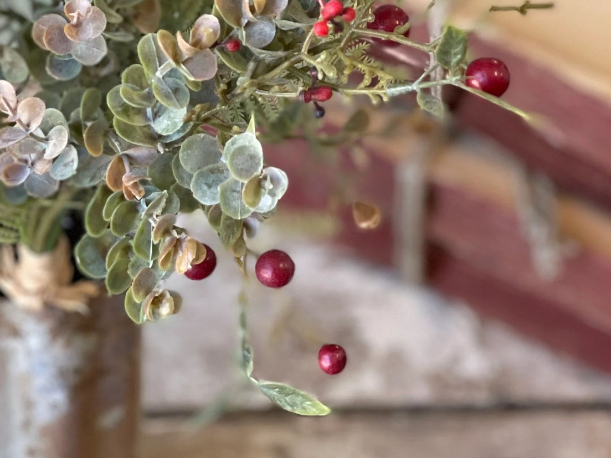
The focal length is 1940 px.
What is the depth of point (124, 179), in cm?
57.1
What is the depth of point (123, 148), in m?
0.58
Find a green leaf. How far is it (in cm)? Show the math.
Position in the image: (293, 399)
Edges: (252, 379), (328, 413)
Span in the image = √((328 − 252)² + (413 − 379)²) = 83 px
Physical span ≈ 2.4 cm
Distance from the camera = focal length × physical span ÷ span in the image = 1940 × 2.4 ÷ 83 = 56.1 cm
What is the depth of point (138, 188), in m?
0.57
